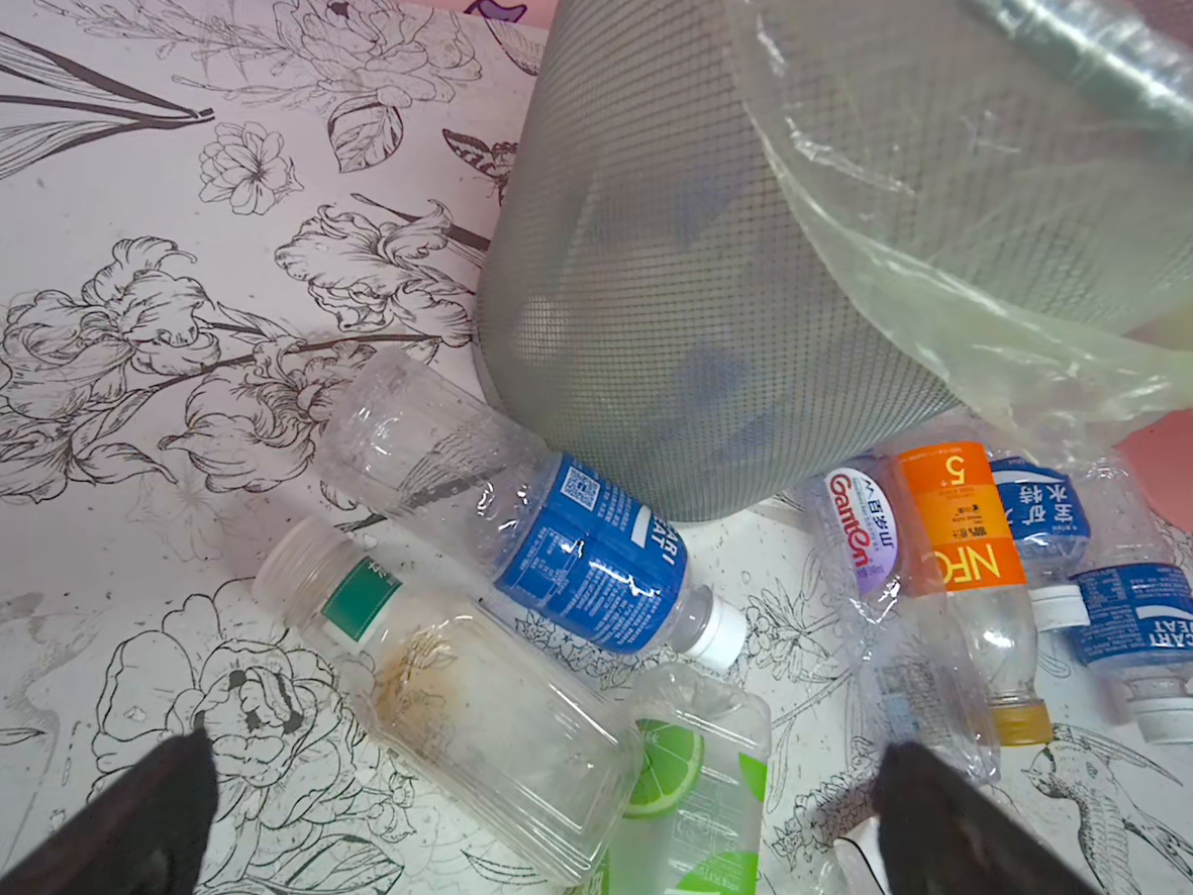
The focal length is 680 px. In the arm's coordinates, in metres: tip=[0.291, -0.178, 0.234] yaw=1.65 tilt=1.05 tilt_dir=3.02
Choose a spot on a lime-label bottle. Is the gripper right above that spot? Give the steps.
Lime-label bottle: pixel (692, 848)
Where the gripper would land: (367, 820)
Error right in the image ≈ 0.114 m
Error up in the image ≈ -0.010 m
Image right, in the arm's axes = (cos(yaw), sin(yaw)) = (cos(1.65), sin(1.65)) = (-0.079, 0.997)
Image up, in the arm's axes = (-sin(yaw), cos(yaw)) = (-0.997, -0.079)
Move = error right × image right + error up × image up = 0.114 × (-0.079, 0.997) + (-0.010) × (-0.997, -0.079) = (0.001, 0.114) m
Goal = tip + move = (0.291, -0.178) + (0.001, 0.114) = (0.292, -0.064) m
Length of the move = √(0.001² + 0.114²) = 0.114 m
Lined up (within 0.02 m)? 0.114 ≥ 0.02, so no
